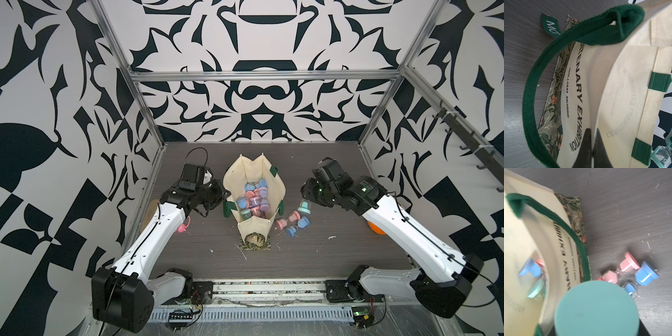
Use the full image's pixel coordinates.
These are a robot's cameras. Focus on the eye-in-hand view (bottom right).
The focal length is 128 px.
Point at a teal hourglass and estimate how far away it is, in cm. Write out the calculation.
Location: (596, 317)
Edge pixels: (554, 315), (638, 315)
Size in the image = 638 - 554 = 84 px
True size ≈ 4.2 cm
Depth = focal length × true size / size in the image = 128 × 4.2 / 84 = 6.4 cm
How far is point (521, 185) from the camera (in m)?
0.220
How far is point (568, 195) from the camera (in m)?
0.411
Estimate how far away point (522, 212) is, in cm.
16.7
